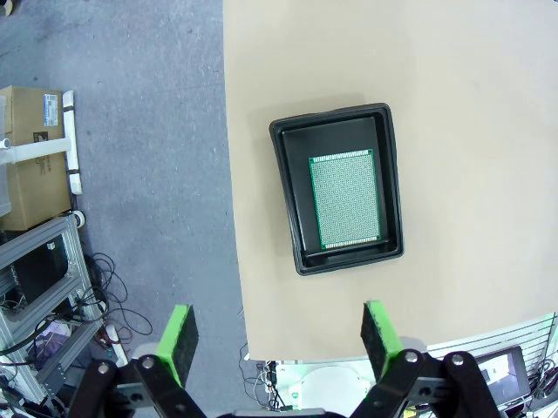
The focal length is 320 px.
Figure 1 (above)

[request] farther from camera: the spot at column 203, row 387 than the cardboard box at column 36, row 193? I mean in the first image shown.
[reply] yes
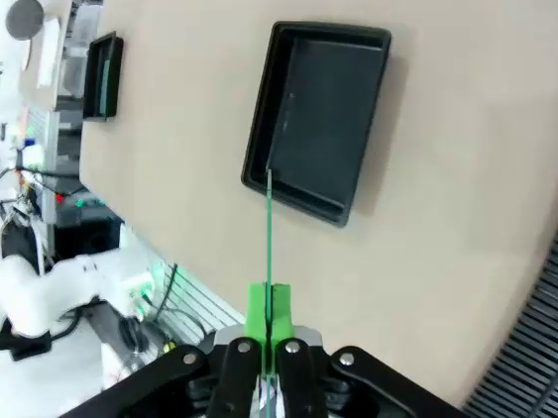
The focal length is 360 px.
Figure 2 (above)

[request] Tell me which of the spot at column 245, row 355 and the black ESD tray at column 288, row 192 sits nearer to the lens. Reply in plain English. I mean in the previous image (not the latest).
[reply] Looks like the black ESD tray at column 288, row 192.
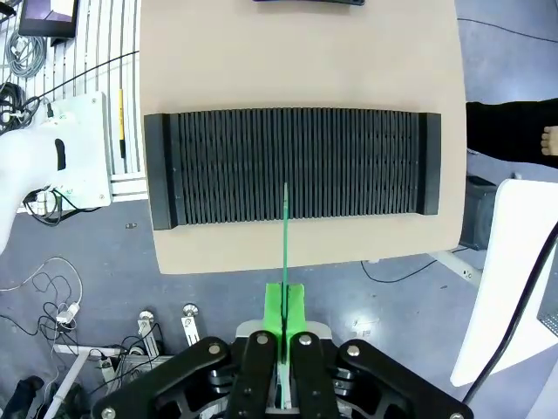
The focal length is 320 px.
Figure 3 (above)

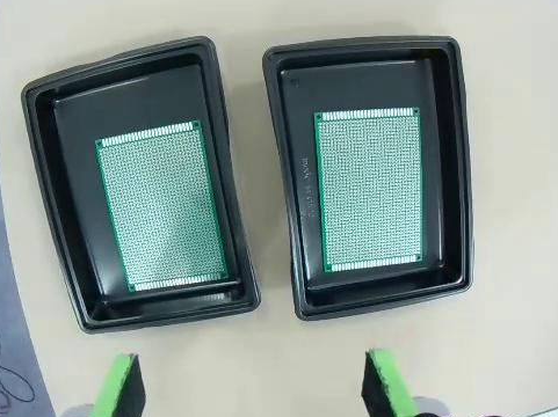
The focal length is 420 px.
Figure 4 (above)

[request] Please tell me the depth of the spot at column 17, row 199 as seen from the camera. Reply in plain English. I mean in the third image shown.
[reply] I'd estimate 32.9 centimetres.
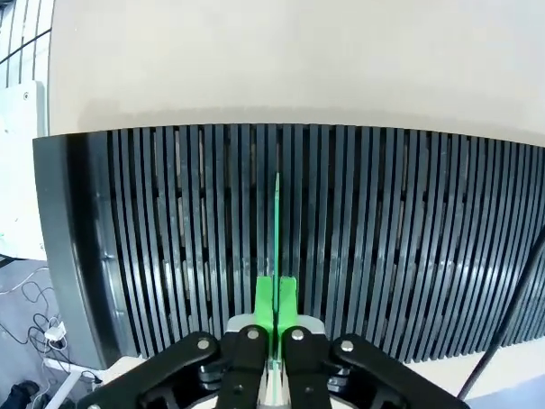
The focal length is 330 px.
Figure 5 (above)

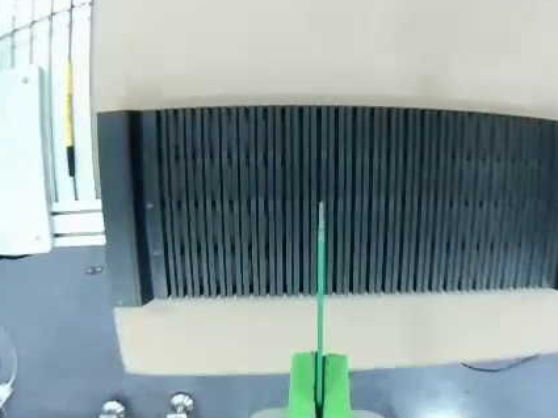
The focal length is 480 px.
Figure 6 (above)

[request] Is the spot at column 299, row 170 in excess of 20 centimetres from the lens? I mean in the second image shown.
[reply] yes
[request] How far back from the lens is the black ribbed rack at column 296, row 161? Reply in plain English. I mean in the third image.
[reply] 48.5 centimetres from the camera.
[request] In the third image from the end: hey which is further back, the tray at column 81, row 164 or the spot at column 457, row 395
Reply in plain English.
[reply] The spot at column 457, row 395, by depth.
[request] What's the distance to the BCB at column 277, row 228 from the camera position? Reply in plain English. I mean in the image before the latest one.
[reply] About 18.3 centimetres.
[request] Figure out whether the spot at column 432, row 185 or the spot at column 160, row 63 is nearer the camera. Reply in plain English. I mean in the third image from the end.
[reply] The spot at column 160, row 63 is closer to the camera.
